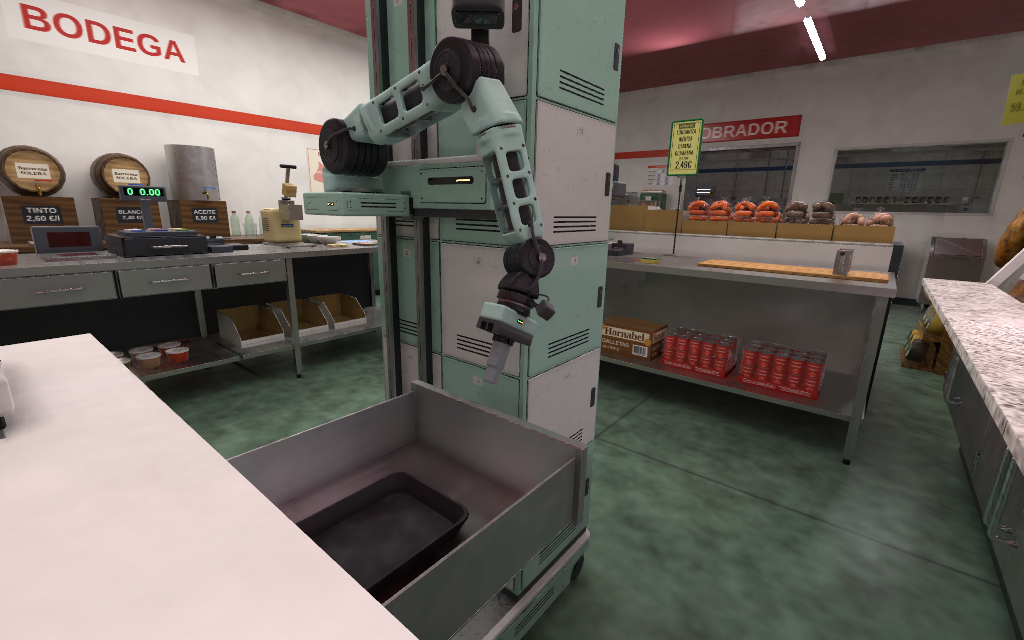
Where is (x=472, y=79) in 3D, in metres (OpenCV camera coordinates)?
(-0.065, -0.395, 0.735)

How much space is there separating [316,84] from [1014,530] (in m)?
6.553

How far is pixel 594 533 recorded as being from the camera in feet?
5.540

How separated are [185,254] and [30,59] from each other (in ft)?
9.281

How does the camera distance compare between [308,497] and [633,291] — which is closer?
[308,497]

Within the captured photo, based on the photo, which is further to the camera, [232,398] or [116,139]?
[116,139]

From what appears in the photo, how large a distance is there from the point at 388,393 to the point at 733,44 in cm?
662.0

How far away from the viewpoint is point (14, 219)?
343.3cm

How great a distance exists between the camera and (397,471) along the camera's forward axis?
2.713 feet

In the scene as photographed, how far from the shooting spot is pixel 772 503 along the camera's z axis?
1887 mm

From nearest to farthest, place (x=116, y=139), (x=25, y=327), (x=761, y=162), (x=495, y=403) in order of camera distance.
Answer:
(x=495, y=403), (x=25, y=327), (x=116, y=139), (x=761, y=162)

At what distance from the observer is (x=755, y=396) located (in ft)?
7.887

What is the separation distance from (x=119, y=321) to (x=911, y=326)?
7.321m

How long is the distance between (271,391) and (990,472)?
339.0 centimetres

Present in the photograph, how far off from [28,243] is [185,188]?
3.965 feet

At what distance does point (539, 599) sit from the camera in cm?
125.3

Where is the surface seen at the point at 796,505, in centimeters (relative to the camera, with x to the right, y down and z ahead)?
(119.3, 77.8, 187.7)

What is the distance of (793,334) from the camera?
291.2 centimetres

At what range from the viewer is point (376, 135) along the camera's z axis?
0.919 m

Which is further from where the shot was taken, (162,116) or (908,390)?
(162,116)

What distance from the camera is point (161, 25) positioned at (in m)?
4.230

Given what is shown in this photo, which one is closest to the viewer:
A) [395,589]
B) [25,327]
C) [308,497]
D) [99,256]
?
[395,589]

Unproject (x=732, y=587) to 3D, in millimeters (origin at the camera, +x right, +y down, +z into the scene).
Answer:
(718, 871, 1458)
